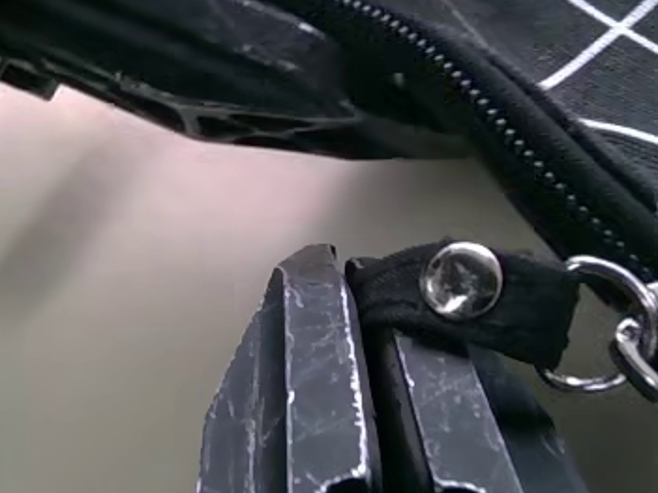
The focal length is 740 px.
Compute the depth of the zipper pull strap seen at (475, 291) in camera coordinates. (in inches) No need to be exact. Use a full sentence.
The zipper pull strap seen at (475, 291) is at a depth of 3 in.
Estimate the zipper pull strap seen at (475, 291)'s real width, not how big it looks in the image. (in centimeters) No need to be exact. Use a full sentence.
To fit around the zipper pull strap seen at (475, 291), the fingers should spread 1 cm.
